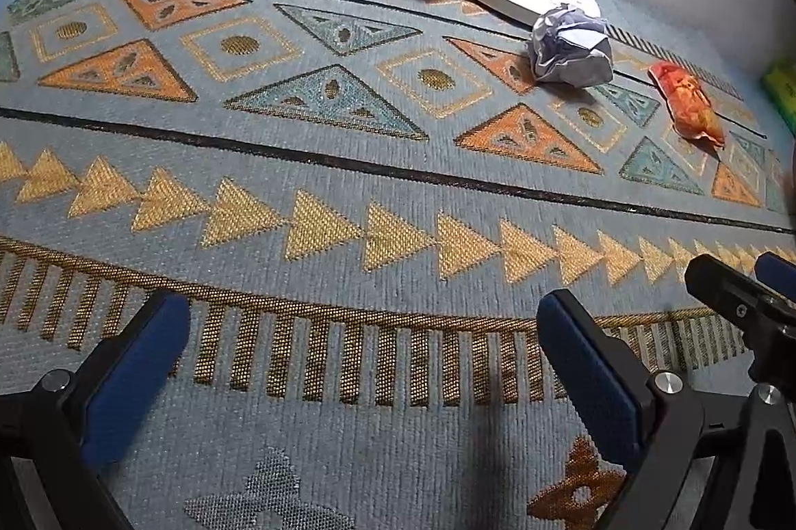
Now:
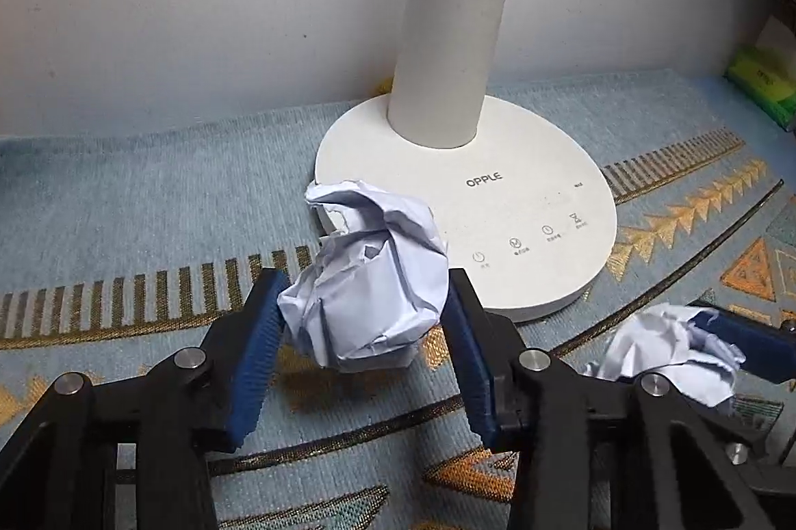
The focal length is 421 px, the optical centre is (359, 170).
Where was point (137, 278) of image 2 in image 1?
out of view
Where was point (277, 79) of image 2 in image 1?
out of view
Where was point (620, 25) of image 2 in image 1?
out of view
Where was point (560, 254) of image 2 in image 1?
[552, 8]
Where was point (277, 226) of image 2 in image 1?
out of view
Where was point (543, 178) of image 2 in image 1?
out of view
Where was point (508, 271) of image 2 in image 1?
out of view
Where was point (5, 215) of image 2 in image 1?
out of view
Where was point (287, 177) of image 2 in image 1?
out of view
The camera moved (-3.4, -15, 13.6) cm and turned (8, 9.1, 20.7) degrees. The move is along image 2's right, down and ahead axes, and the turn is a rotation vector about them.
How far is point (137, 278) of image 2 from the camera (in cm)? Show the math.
In image 1: out of view, so can't triangulate
Depth ≈ 15.9 cm
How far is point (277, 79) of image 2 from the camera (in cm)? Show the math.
In image 1: out of view, so can't triangulate
Depth ≈ 24.1 cm
